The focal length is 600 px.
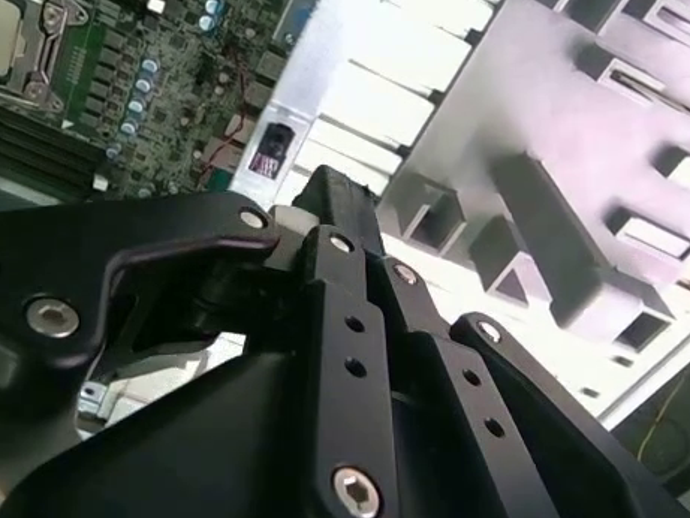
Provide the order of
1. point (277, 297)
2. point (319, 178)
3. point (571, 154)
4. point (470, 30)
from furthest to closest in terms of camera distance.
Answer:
point (571, 154), point (470, 30), point (319, 178), point (277, 297)

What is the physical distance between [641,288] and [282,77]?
0.336 metres

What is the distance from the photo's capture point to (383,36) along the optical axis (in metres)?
0.338

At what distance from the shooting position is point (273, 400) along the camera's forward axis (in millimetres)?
84

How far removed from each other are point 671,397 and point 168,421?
189.3cm

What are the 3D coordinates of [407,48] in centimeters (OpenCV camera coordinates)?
(3.6, -12.2, 34.3)

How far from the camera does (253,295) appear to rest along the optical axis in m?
0.114

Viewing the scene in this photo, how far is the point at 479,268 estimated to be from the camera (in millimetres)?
404

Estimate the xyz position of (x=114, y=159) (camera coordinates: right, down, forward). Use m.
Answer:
(-0.142, -0.061, 0.352)

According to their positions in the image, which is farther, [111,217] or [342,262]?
[342,262]

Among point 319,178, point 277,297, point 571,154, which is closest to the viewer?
point 277,297

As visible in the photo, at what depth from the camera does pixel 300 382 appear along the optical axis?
0.084m

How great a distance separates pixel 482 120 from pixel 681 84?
0.114 metres

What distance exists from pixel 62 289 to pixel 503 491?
0.202 ft

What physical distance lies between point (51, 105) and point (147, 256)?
0.293 m

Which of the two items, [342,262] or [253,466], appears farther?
[342,262]

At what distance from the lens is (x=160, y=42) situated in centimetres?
31.6

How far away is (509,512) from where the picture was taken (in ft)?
0.240

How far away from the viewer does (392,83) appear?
355 millimetres

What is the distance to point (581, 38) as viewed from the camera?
1.111 feet

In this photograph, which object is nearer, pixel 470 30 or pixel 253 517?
pixel 253 517

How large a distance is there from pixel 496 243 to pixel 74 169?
0.274 m

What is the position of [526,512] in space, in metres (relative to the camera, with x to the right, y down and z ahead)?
(0.022, 0.031, 0.075)
